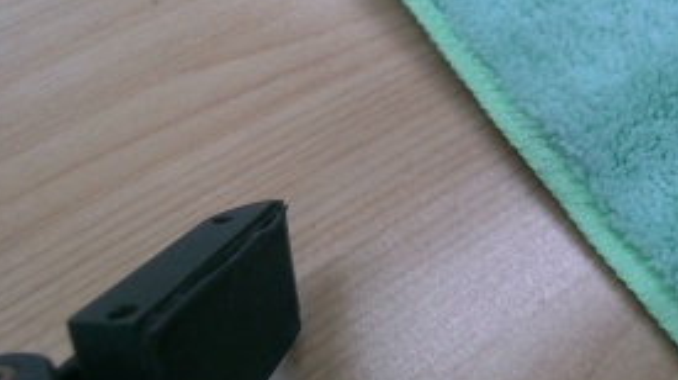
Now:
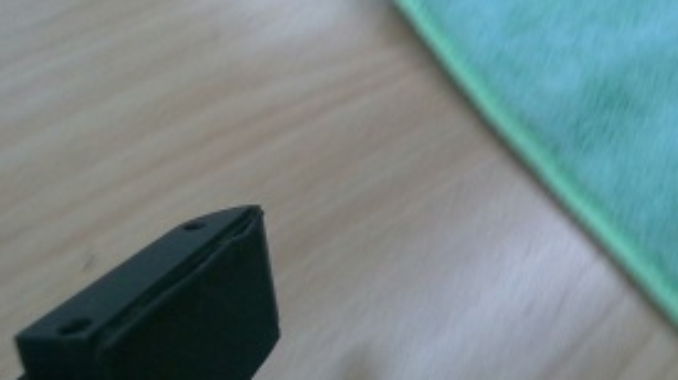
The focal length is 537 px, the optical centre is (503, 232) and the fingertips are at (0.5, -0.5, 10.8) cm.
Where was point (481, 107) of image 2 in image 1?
[489, 106]
